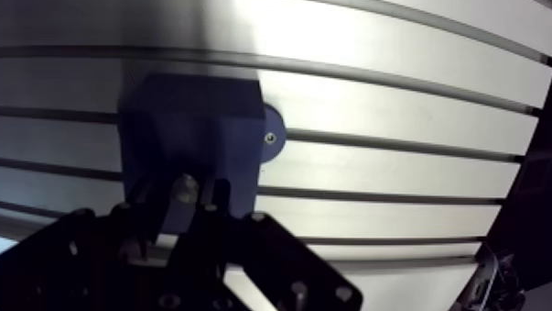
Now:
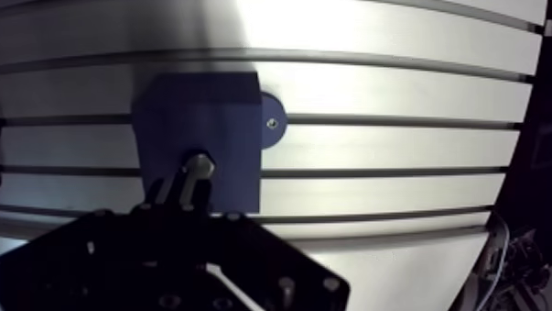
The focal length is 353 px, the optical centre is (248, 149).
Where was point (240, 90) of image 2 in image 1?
[240, 100]
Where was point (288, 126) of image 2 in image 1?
[287, 141]
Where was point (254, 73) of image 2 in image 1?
[256, 82]
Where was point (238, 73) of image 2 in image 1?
[237, 80]
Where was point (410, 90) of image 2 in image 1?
[416, 114]
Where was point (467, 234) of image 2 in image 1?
[456, 264]
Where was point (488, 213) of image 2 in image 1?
[479, 244]
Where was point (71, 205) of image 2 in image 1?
[46, 204]
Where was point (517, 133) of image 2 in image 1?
[518, 166]
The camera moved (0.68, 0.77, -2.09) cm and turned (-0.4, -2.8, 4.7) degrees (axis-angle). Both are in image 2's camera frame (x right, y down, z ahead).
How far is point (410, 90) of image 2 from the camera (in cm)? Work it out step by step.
In image 1: (416, 114)
Lens distortion: too large to triangulate
Depth by eye ~ 25.9 cm
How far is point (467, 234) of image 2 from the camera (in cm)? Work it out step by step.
In image 1: (456, 264)
Lens distortion: too large to triangulate
Depth by eye ~ 32.5 cm
